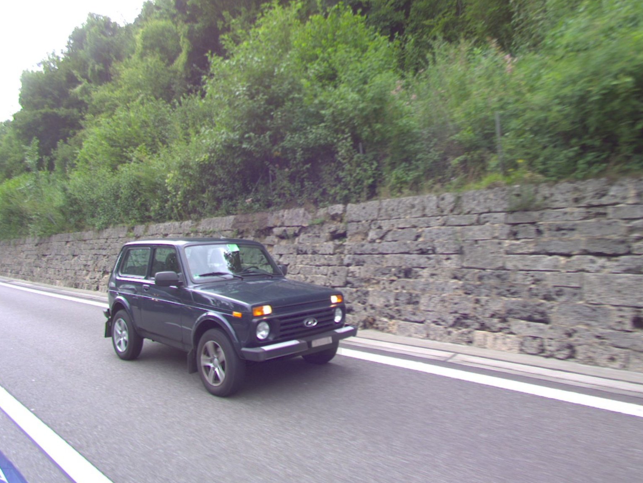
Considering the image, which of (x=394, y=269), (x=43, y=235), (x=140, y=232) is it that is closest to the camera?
(x=394, y=269)

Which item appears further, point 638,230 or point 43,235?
point 43,235

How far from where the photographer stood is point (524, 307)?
5.40 meters

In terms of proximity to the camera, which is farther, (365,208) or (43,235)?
(43,235)

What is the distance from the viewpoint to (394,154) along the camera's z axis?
7.71 metres

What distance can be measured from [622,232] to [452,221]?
6.91ft

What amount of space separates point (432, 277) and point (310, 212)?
3.06 m

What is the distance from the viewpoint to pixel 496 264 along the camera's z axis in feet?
18.9

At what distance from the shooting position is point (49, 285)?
717 inches

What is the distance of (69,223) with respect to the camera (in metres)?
18.9

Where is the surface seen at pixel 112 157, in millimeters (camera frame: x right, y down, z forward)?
(-8552, -3329, 17082)

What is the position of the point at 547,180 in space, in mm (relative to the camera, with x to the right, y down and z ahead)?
(3059, -800, 5663)

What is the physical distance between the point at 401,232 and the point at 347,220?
3.89ft

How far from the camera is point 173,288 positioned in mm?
5166

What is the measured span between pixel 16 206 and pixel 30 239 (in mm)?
2844

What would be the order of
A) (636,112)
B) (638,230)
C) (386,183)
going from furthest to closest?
1. (386,183)
2. (636,112)
3. (638,230)

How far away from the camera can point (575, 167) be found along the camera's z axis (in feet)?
18.4

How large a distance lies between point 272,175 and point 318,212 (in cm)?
220

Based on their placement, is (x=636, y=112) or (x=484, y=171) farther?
(x=484, y=171)

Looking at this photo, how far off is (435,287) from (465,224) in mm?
1006

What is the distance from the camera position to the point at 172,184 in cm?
1210

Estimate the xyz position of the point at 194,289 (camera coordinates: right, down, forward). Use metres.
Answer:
(-1.59, 0.58, 5.24)

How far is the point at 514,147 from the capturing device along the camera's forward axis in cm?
710
